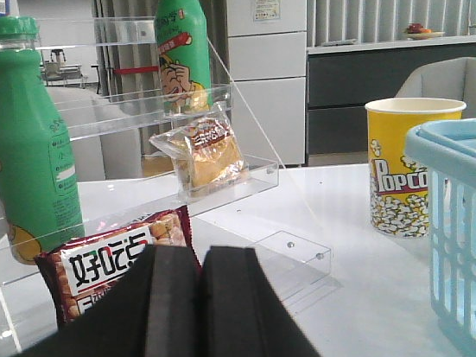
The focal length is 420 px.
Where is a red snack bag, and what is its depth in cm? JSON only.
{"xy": [81, 270], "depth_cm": 33.9}
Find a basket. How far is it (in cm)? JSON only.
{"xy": [442, 146], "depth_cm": 32.5}
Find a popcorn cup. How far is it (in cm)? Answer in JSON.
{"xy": [398, 177], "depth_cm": 55.8}
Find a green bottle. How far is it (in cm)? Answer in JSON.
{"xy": [28, 134], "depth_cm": 34.1}
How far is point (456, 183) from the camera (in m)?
0.31
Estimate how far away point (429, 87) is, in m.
1.52
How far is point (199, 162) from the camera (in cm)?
47.5
